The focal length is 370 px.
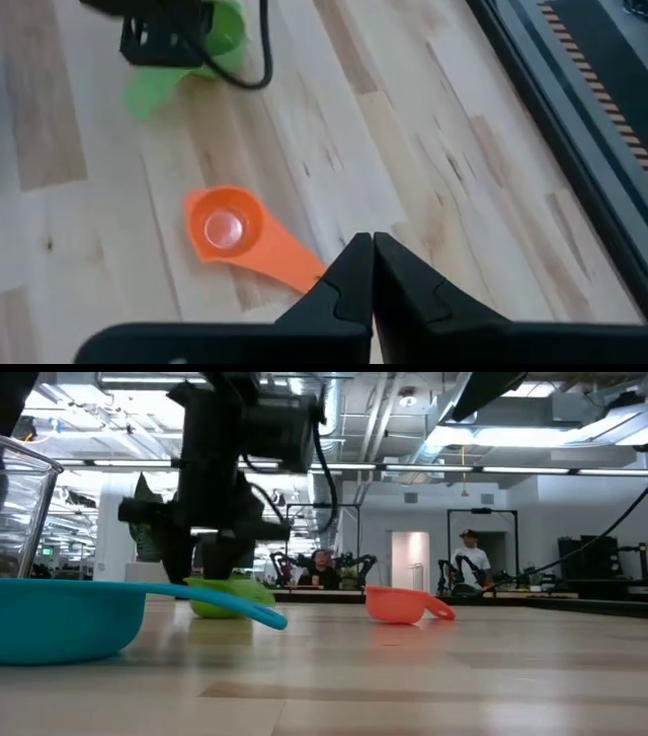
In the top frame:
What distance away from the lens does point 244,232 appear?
0.314 metres

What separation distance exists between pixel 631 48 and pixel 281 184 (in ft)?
8.701

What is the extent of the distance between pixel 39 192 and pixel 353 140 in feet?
0.912

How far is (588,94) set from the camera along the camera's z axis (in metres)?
1.848

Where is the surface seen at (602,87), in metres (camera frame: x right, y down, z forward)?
(1.479, -0.503, 1.895)

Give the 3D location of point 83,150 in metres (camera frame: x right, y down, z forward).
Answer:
(-0.205, -0.027, 0.320)

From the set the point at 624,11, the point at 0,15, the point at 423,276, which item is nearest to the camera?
the point at 423,276

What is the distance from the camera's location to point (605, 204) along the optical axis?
417mm

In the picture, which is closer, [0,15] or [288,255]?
[288,255]

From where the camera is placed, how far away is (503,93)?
46.5 centimetres

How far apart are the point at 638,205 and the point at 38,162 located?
216.5 centimetres

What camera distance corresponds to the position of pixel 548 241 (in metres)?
0.396

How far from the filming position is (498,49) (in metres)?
0.487

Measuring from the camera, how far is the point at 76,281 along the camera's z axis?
0.283 metres

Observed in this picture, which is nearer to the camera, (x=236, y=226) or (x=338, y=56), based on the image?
(x=236, y=226)

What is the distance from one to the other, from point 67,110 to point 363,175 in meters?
0.275

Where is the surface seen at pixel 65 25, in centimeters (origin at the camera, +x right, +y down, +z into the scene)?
(-24.7, -15.0, 36.0)

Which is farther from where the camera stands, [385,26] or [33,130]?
[385,26]

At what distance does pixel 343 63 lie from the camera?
0.423 m

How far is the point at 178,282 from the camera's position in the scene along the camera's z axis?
0.298m

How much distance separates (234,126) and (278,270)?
0.487ft

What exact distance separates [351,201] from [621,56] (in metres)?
2.477

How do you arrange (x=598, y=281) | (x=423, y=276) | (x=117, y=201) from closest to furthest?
(x=423, y=276) < (x=117, y=201) < (x=598, y=281)
